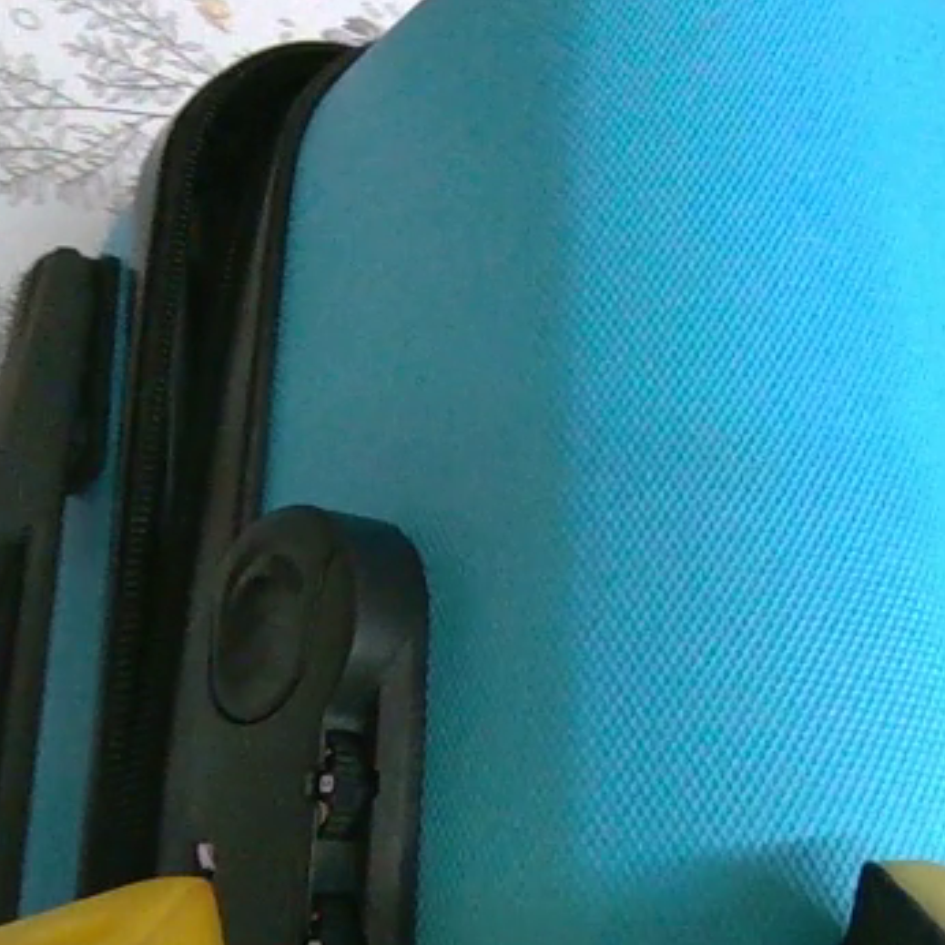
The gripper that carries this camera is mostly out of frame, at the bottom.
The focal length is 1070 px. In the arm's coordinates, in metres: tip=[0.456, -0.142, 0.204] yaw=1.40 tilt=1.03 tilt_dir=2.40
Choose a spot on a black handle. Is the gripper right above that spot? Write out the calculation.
Black handle: pixel (309, 752)
Going straight down, the gripper lands at: (393, 925)
Error right in the picture ≈ -0.009 m
Error up in the picture ≈ 0.018 m
Picture right, in the arm's axes = (cos(yaw), sin(yaw)) = (cos(1.40), sin(1.40)) = (0.170, 0.985)
Picture up, in the arm's axes = (-sin(yaw), cos(yaw)) = (-0.985, 0.170)
Move = error right × picture right + error up × picture up = -0.009 × (0.170, 0.985) + 0.018 × (-0.985, 0.170) = (-0.019, -0.006) m
New position = tip + move = (0.456, -0.142) + (-0.019, -0.006) = (0.437, -0.148) m
Distance to move = √((-0.019)² + (-0.006)²) = 0.01992 m
Lined up (within 0.02 m)? 0.01992 < 0.02, so yes
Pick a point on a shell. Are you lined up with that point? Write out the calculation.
Shell: pixel (787, 482)
Going straight down, the gripper lands at: (393, 925)
Error right in the picture ≈ 0.027 m
Error up in the picture ≈ 0.046 m
Picture right, in the arm's axes = (cos(yaw), sin(yaw)) = (cos(1.40), sin(1.40)) = (0.170, 0.985)
Picture up, in the arm's axes = (-sin(yaw), cos(yaw)) = (-0.985, 0.170)
Move = error right × picture right + error up × picture up = 0.027 × (0.170, 0.985) + 0.046 × (-0.985, 0.170) = (-0.041, 0.034) m
New position = tip + move = (0.456, -0.142) + (-0.041, 0.034) = (0.415, -0.108) m
Distance to move = √((-0.041)² + 0.034²) = 0.053 m
Lined up (within 0.02 m)? 0.053 ≥ 0.02, so no
